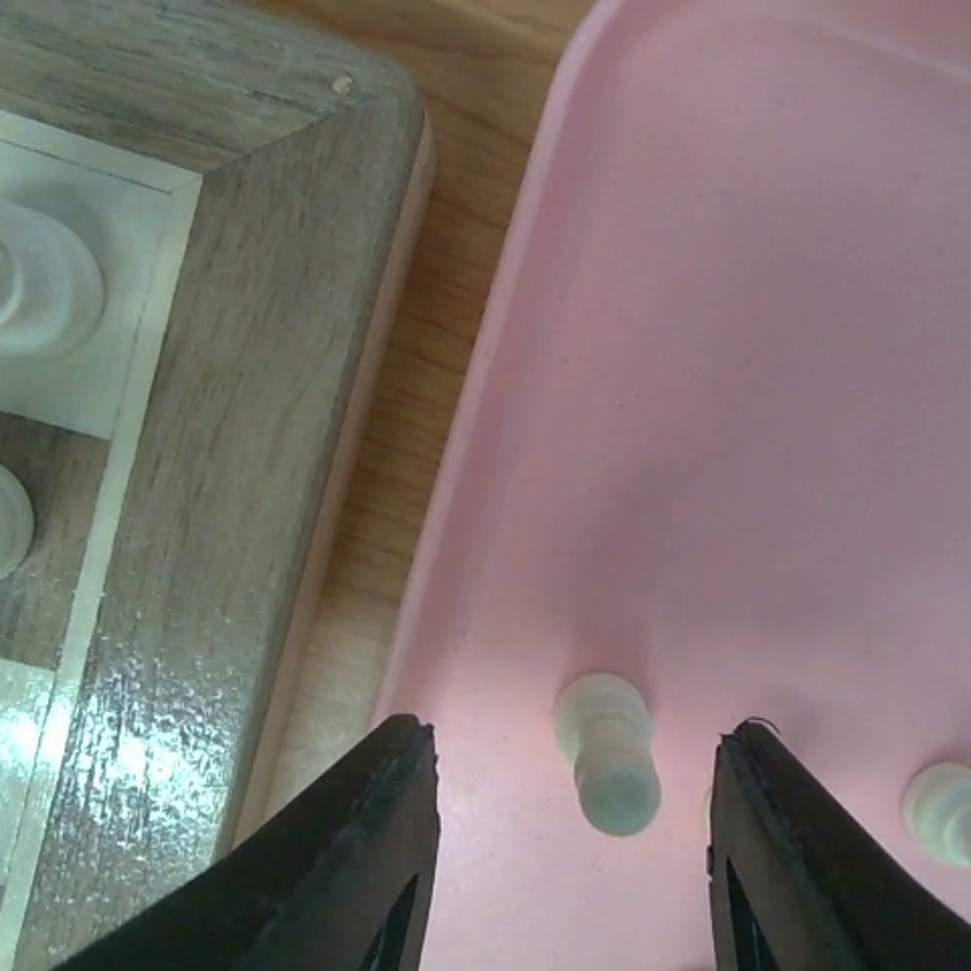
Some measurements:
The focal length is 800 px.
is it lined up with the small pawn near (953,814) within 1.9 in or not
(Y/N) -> N
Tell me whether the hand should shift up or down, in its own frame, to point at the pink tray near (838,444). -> For pointing at the pink tray near (838,444), the required vertical shift in the gripper's frame is up.
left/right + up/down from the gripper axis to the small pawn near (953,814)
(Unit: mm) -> Shift 60 mm to the right and 32 mm down.
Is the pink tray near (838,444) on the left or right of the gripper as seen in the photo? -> Should be right.
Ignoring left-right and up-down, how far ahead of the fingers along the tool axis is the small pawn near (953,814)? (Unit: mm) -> 22 mm ahead.
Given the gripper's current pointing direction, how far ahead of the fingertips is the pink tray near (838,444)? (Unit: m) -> Approximately 0.047 m.
